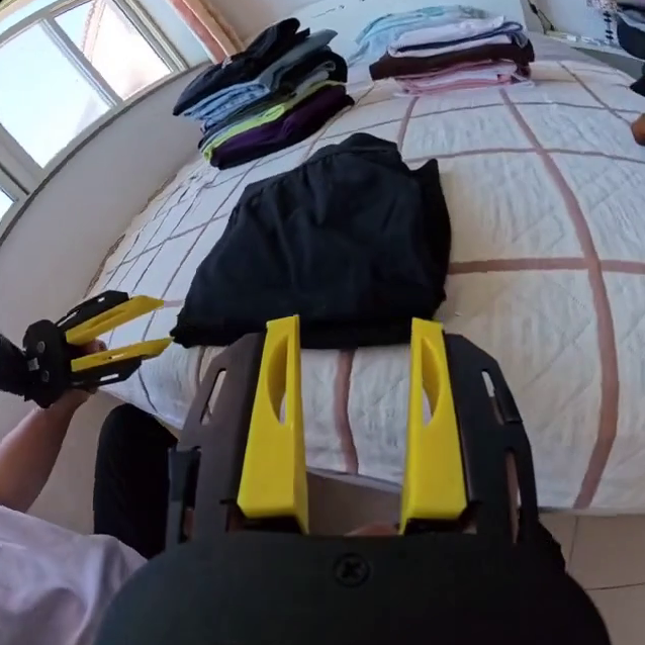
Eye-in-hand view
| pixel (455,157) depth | 27.2 centimeters |
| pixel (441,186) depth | 24.9 centimeters |
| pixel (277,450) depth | 6.8 centimeters |
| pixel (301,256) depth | 23.1 centimeters |
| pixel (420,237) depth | 18.8 centimeters |
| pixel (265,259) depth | 25.3 centimeters |
